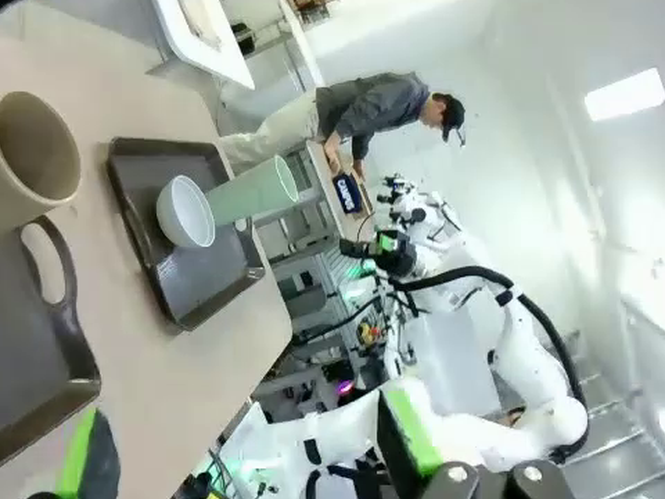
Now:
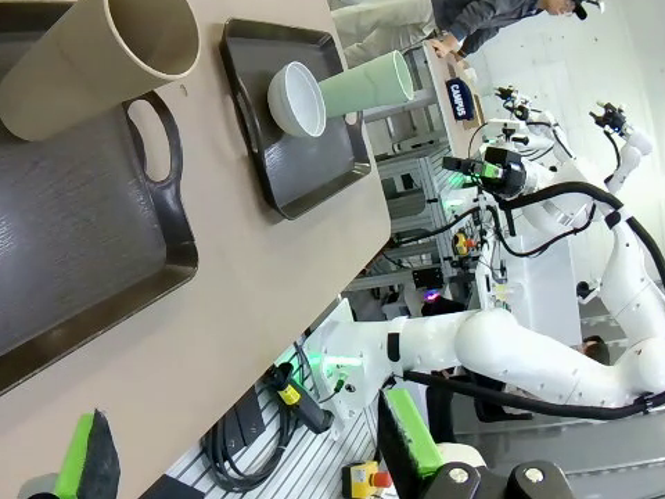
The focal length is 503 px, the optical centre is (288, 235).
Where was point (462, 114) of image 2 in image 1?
[350, 207]
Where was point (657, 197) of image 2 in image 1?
[555, 253]
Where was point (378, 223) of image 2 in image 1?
[279, 324]
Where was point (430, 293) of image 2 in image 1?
[343, 385]
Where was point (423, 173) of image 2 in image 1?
[320, 270]
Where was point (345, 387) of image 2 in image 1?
[268, 489]
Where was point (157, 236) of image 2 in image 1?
[58, 357]
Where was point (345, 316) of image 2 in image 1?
[259, 420]
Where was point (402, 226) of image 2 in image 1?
[306, 323]
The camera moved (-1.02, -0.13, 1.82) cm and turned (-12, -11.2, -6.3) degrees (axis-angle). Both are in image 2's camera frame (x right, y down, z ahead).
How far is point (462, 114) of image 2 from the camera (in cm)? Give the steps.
Match in image 1: (350, 207)
Lens distortion: too large to triangulate
Depth by eye ≈ 229.5 cm
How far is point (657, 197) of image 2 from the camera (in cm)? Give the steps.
Match in image 1: (555, 253)
Lens distortion: too large to triangulate
Depth by eye ≈ 383.1 cm
